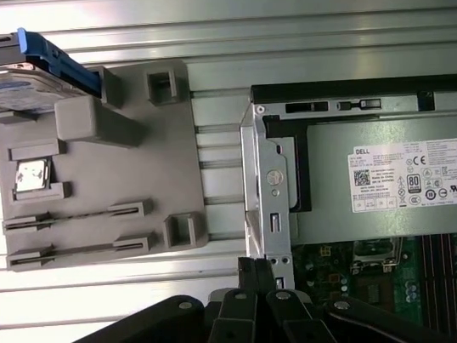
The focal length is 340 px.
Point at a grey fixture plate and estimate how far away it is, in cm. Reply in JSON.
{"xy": [131, 156], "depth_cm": 36.6}
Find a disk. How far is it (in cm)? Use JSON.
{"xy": [24, 79], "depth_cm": 24.7}
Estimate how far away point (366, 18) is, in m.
0.384
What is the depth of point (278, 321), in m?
0.096
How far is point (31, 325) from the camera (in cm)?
36.4
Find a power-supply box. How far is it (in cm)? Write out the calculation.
Pixel: (393, 177)
Opposite edges: (384, 119), (392, 236)
Size in pixels = √((392 − 384)² + (236 − 119)²) = 117 px
Physical size ≈ 7.6 cm
Distance = focal length × physical size ÷ size in pixels = 340 × 7.6 ÷ 117 = 22.1 cm
